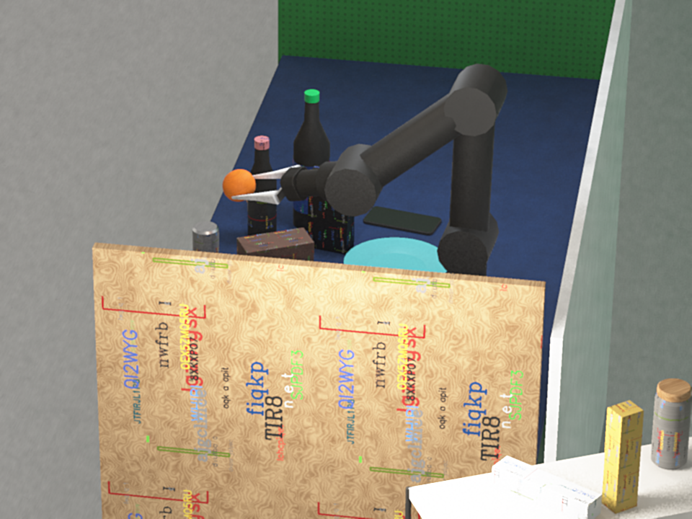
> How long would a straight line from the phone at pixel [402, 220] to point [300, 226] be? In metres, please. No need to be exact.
0.2 m
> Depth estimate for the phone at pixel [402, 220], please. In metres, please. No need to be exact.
5.9 m
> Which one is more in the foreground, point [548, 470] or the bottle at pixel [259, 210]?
point [548, 470]
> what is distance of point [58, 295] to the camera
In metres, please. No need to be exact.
7.5 m
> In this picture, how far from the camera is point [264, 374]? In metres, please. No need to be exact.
5.0 m
